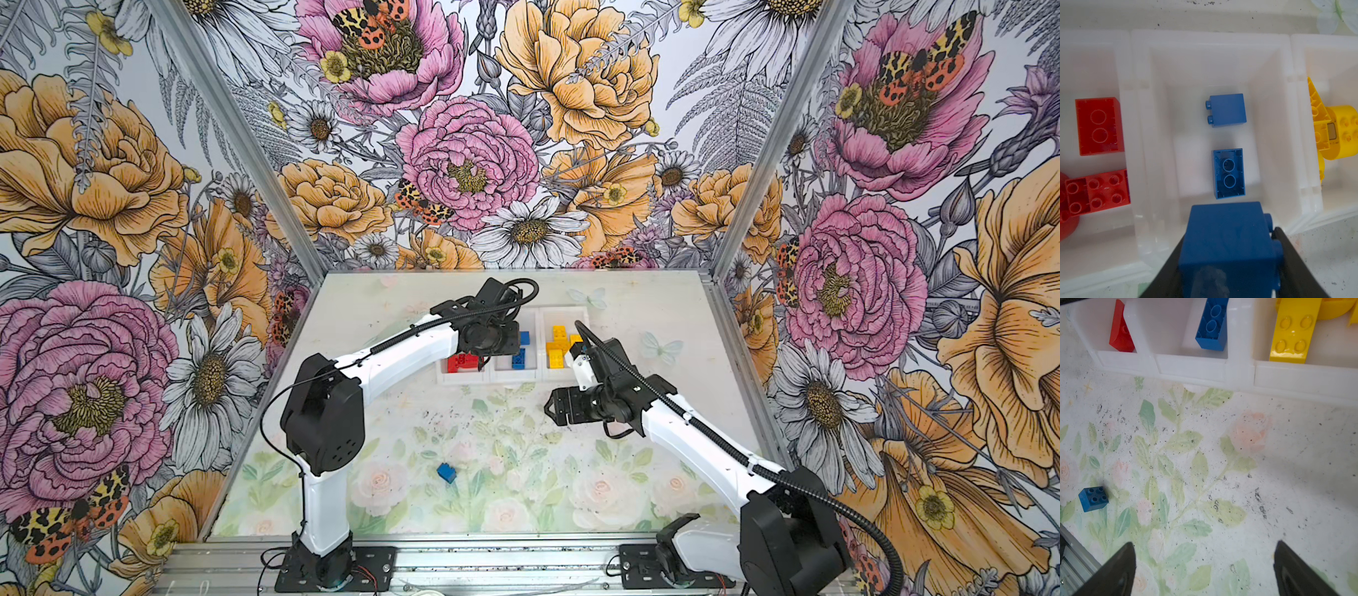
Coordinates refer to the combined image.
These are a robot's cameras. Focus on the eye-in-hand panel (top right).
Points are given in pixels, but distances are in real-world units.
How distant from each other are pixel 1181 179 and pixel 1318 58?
0.609 feet

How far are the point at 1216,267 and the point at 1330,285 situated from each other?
0.25m

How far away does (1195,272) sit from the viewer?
2.76 inches

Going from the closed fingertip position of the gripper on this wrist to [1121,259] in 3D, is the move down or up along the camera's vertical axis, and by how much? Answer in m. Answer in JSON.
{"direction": "down", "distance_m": 0.038}

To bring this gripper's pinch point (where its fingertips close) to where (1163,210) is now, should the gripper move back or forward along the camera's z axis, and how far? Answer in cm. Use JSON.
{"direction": "forward", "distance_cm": 2.5}

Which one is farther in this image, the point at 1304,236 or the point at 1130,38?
the point at 1304,236

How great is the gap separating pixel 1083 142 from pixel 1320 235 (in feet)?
0.95

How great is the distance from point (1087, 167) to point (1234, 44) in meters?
0.18

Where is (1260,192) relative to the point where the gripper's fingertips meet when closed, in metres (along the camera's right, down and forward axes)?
(0.050, 0.003, 0.109)

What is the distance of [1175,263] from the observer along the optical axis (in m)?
0.07

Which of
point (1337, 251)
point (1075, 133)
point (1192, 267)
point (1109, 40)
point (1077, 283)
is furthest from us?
point (1337, 251)

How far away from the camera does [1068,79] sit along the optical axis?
16.2cm

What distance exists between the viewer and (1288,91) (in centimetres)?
12.7

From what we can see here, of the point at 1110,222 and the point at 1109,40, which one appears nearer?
the point at 1109,40

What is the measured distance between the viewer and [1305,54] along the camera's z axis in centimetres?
13.6

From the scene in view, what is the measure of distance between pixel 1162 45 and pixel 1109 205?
0.460ft

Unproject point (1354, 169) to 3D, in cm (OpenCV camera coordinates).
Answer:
(18.7, 2.5, 19.0)

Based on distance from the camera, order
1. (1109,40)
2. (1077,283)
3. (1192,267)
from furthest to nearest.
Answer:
(1077,283) → (1109,40) → (1192,267)

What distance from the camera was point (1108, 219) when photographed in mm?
192

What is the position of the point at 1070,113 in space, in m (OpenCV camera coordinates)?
(-0.136, -0.034, 0.190)

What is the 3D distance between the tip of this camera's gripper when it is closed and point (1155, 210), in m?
0.06

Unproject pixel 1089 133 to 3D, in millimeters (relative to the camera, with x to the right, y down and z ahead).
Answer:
(-105, -14, 170)

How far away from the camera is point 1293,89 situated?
12.7cm

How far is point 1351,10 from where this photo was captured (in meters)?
0.22

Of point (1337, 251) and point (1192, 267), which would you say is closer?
point (1192, 267)

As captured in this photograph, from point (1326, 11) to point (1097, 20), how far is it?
29.7cm

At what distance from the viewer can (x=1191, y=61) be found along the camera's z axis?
14.2 cm
